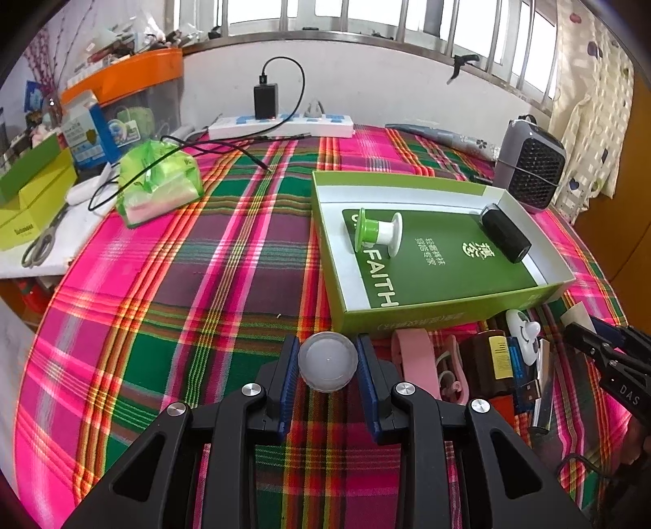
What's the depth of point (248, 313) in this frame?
Approx. 15.4 centimeters

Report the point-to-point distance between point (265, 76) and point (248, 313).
Approx. 40.8 centimeters

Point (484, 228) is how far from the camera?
Approx. 23.3 centimeters

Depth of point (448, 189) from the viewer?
Approx. 23.3 centimeters

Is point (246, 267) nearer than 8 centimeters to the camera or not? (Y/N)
N

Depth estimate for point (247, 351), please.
Approx. 13.7 centimeters

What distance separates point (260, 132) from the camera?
Approx. 35.7 centimeters

